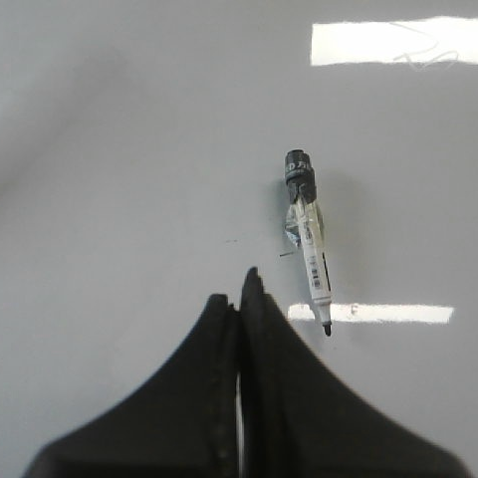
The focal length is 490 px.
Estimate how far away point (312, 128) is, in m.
0.409
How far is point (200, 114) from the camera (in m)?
0.415
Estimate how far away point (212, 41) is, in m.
0.432
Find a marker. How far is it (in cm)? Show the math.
Location: (298, 169)
Opposite edges: (295, 149), (321, 324)
Apparent span = √((321 - 295)² + (324 - 149)²) = 177 px
Real span ≈ 13.2 cm
Depth = focal length · real span / apparent span = 490 · 13.2 / 177 = 36.5 cm
